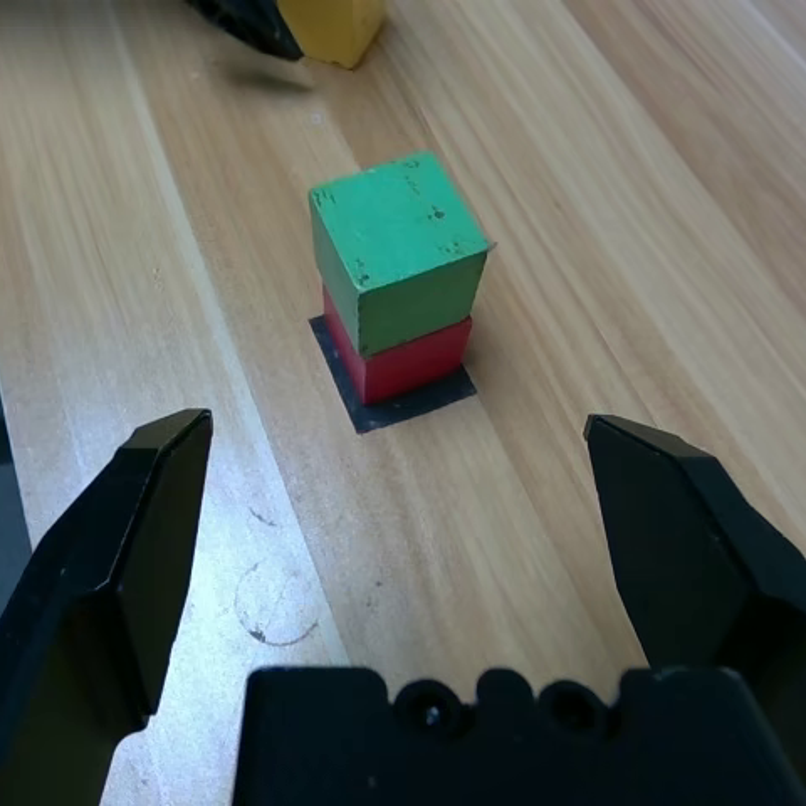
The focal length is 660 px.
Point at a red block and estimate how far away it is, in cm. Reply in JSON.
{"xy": [425, 360], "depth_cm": 23.9}
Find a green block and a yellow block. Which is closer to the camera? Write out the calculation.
Green block: at (403, 247), depth ≈ 19.2 cm
Yellow block: at (336, 32), depth ≈ 31.4 cm
Comparison: 19.2 < 31.4
Answer: green block
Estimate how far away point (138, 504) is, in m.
0.091
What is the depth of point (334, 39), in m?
0.317
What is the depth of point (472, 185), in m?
0.300
